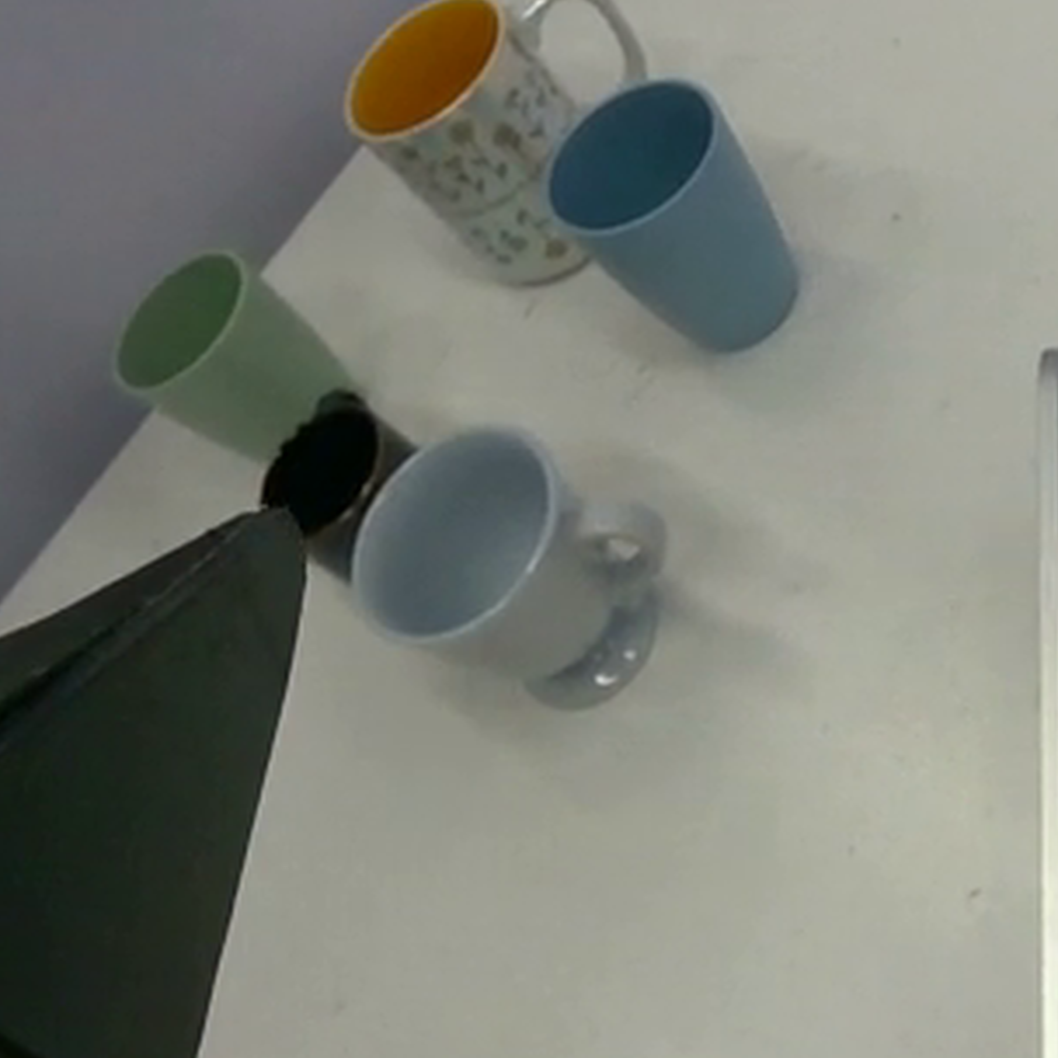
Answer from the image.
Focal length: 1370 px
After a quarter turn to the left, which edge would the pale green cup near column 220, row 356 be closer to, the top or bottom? bottom
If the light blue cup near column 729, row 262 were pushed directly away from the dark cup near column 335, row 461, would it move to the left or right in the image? right
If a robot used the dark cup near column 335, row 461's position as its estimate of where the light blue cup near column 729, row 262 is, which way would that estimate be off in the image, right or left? left
